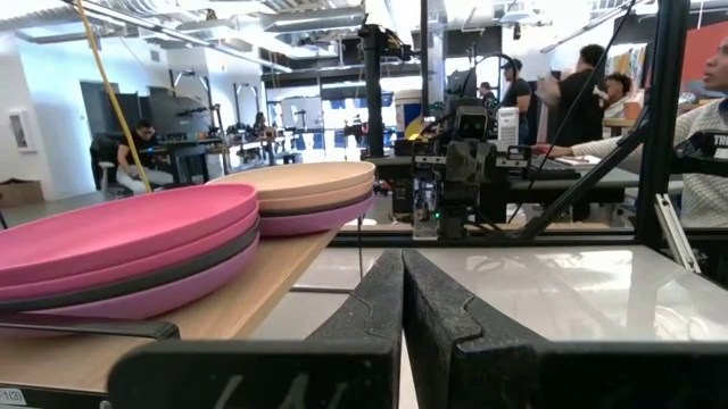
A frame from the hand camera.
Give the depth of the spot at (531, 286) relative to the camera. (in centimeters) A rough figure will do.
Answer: 55
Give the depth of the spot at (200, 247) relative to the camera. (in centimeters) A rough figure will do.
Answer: 22
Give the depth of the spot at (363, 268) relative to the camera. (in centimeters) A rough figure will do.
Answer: 66
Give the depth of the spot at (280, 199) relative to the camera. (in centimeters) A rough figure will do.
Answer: 34
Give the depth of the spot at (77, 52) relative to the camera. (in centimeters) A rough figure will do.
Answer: 472
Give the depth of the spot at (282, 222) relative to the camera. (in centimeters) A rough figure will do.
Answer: 35
